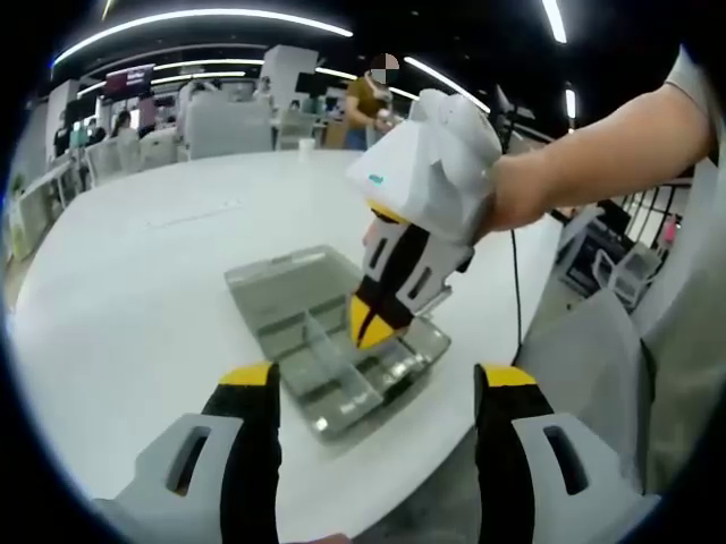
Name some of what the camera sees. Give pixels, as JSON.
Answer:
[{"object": "person", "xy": [369, 102]}, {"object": "box", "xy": [330, 329]}, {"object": "bare forearm", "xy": [600, 149]}]

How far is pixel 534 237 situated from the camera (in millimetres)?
790

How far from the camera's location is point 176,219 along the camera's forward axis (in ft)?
1.259

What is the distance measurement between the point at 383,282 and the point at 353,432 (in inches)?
5.61

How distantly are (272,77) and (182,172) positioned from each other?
4396mm

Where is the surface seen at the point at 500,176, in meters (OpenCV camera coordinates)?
(0.090, -0.062, 0.147)

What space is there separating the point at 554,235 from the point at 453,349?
1.041 meters

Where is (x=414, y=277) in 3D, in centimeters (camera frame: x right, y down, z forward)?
(3.0, 1.0, 17.5)

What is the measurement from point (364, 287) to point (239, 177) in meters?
0.663

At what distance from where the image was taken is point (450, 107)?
0.281 ft

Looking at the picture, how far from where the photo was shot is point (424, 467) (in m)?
0.158

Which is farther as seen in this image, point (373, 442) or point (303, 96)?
point (303, 96)

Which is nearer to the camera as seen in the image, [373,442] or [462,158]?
[462,158]

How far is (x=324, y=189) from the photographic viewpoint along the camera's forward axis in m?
0.658

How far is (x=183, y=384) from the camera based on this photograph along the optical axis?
162 mm

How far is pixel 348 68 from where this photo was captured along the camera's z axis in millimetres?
3728

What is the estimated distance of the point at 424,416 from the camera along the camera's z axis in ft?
0.675
